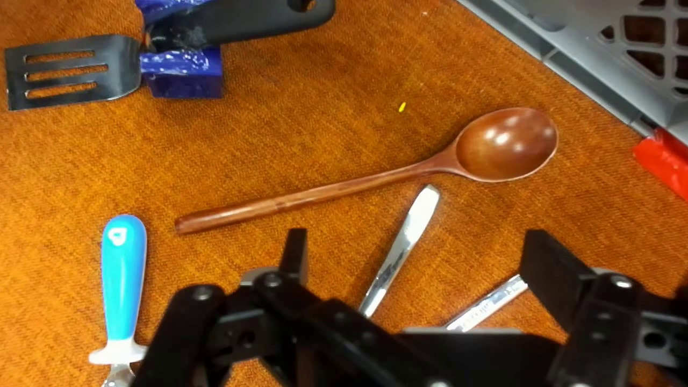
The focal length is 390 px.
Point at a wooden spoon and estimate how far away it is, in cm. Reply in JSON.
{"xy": [502, 147], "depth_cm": 23.3}
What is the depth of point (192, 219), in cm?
23.3
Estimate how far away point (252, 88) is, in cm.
24.7
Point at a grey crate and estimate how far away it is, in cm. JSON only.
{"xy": [610, 43], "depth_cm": 22.0}
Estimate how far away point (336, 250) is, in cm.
24.0
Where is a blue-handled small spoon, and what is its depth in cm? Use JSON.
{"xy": [122, 245], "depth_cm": 22.2}
